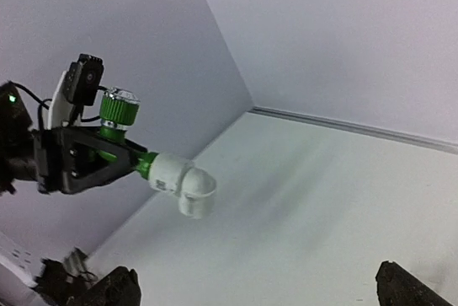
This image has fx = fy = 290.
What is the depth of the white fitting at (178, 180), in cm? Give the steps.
Real span ~ 6.7 cm
Edges: (152, 162), (211, 205)
Span in the image = sqrt((211 - 152)**2 + (205 - 162)**2) = 73 px
Distance from the camera = focal length * real span / span in the image = 290 * 6.7 / 73 = 26.6 cm
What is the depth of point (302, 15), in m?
0.622
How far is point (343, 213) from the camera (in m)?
0.515
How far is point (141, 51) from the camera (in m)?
0.719
